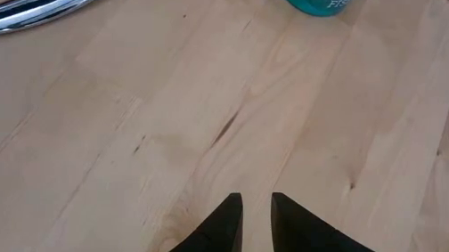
Determine the lateral and vertical displacement of the end effector required to align it with the shiny utensil handle in the end effector's frame. Give it in centimeters. Digits only. Positive means right and up.
[-12.3, 7.7]
